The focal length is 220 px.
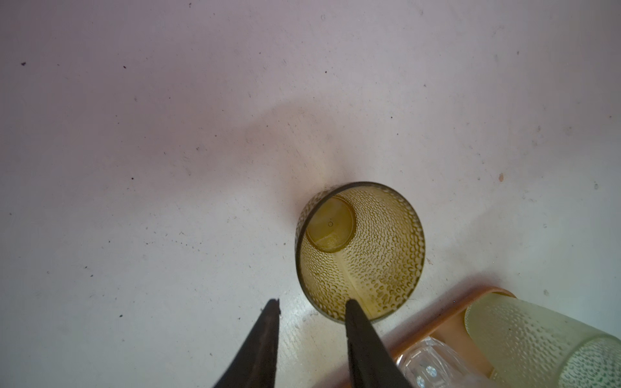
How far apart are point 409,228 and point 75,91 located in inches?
9.74

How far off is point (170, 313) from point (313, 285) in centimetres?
13.0

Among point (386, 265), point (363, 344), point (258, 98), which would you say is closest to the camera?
point (363, 344)

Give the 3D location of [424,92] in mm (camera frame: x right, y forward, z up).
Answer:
(103, 199, 84)

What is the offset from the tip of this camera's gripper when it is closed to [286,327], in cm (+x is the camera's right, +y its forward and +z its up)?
(-2.2, 10.0, -6.3)

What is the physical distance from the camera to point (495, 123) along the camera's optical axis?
21.3cm

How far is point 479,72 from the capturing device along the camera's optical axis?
207mm

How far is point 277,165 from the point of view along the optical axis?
0.182 meters

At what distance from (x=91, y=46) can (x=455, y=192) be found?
1.041ft

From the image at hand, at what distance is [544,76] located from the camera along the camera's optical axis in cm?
21.9

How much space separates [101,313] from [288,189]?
0.169m

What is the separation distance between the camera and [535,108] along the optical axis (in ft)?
0.720

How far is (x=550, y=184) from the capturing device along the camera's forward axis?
0.229 meters

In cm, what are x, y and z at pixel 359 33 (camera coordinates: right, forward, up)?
(4.1, 18.6, 12.6)

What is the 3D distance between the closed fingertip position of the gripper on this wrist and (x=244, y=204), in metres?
0.109

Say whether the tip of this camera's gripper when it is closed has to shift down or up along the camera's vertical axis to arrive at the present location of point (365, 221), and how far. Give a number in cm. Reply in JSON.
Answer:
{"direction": "up", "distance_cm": 2.7}

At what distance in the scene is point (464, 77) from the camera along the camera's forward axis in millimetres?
204

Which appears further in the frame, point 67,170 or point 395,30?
point 395,30

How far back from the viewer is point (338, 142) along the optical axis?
0.189 m

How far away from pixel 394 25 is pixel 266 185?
171 mm

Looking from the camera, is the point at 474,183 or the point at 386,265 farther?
the point at 474,183

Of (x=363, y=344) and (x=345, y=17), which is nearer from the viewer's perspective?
(x=363, y=344)

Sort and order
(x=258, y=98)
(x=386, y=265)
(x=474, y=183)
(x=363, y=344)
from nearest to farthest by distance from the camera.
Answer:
(x=363, y=344) → (x=386, y=265) → (x=258, y=98) → (x=474, y=183)

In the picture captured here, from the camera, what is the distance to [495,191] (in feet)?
0.715

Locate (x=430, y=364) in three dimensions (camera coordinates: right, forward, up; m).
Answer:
(0.101, 0.185, -0.139)

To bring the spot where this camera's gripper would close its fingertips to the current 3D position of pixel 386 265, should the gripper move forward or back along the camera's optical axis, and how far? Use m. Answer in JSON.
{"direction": "forward", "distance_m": 0.060}

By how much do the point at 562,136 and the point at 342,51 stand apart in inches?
9.75
